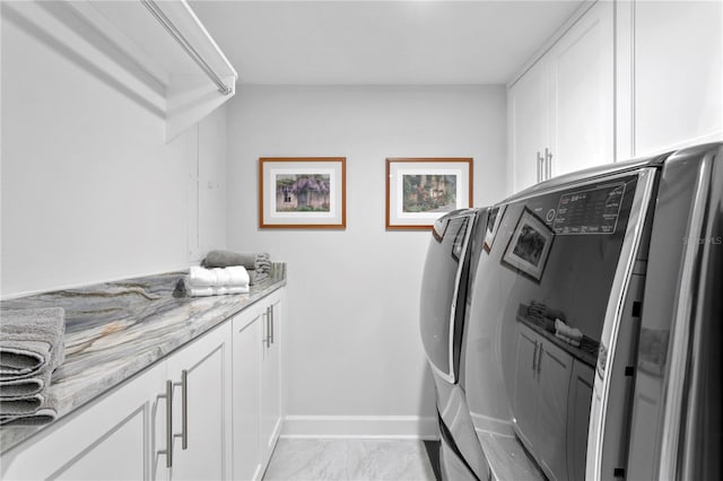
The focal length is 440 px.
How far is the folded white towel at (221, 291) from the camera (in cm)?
191.3
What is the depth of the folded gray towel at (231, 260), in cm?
249.0
